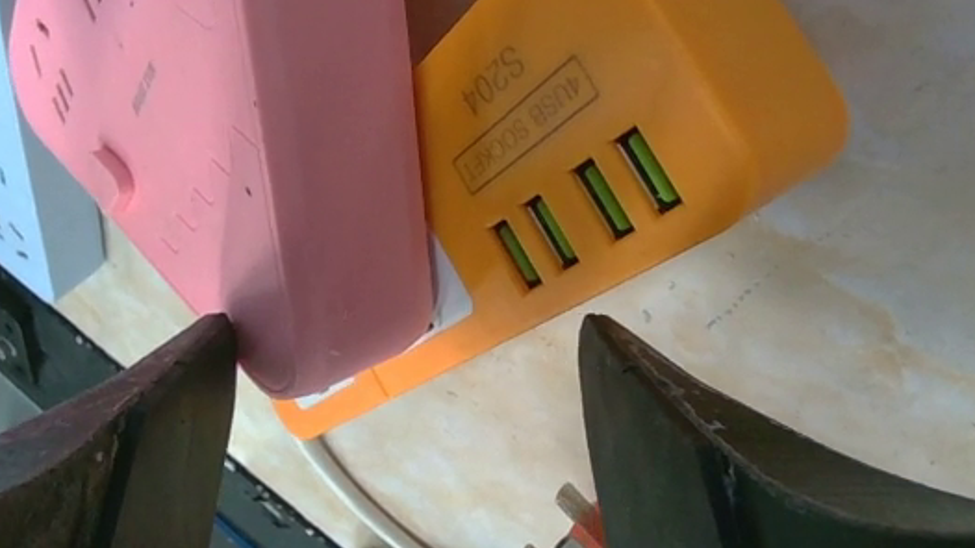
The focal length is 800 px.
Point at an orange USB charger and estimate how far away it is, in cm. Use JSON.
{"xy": [631, 108], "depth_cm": 10.9}
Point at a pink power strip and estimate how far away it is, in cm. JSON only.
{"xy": [210, 49], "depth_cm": 12.4}
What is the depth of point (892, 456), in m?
0.161
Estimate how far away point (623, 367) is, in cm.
11.7
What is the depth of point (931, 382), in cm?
14.8
